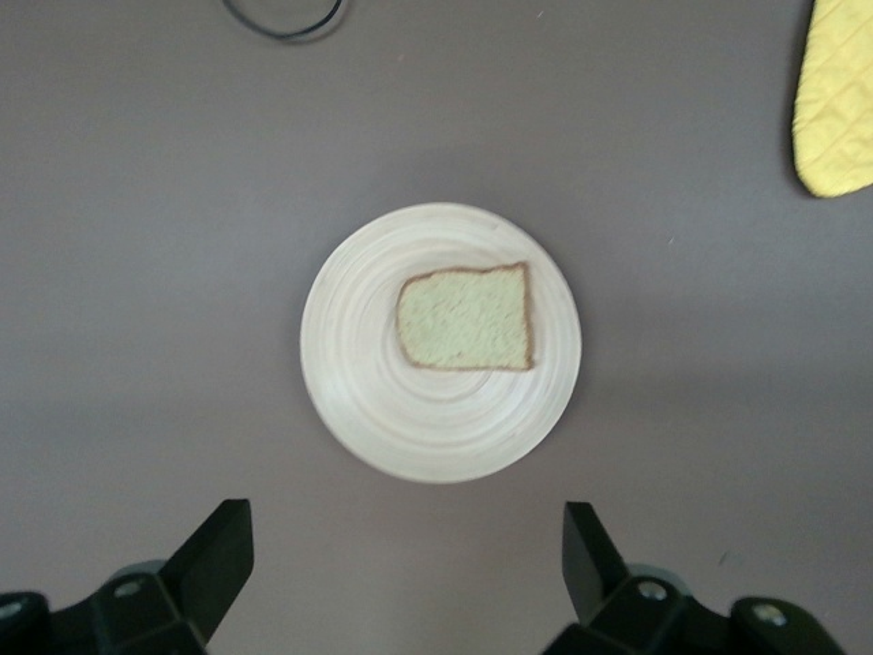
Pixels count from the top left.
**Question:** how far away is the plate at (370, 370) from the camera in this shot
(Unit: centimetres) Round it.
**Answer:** It's 60 centimetres away.

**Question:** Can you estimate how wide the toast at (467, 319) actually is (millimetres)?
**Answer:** Somewhere near 143 millimetres.

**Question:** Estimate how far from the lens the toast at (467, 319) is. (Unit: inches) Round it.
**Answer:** Depth: 22 inches.

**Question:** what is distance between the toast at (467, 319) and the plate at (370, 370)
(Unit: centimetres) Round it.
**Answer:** The distance is about 13 centimetres.

